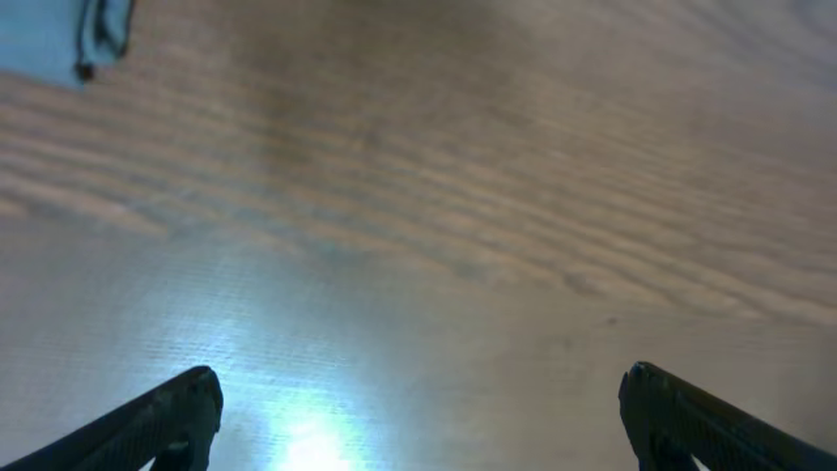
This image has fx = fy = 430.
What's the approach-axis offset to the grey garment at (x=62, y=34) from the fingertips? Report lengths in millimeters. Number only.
138
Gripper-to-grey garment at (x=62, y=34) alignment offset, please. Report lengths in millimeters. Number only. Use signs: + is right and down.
-160, -70
